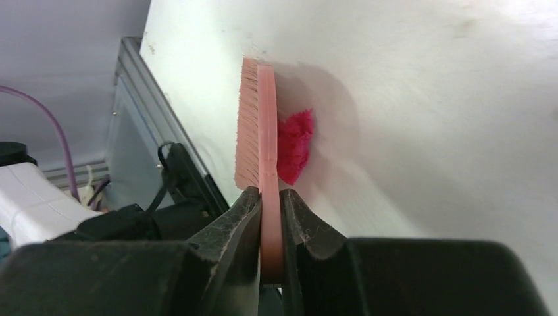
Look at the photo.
* **depth at the surface at (x=114, y=54):** 42.6 centimetres
* **depth at the surface at (x=476, y=29):** 13.4 centimetres
* **depth at the surface at (x=225, y=123):** 28.1 centimetres
* **depth at the surface at (x=303, y=181):** 22.5 centimetres
* **depth at the surface at (x=83, y=60):** 40.5 centimetres
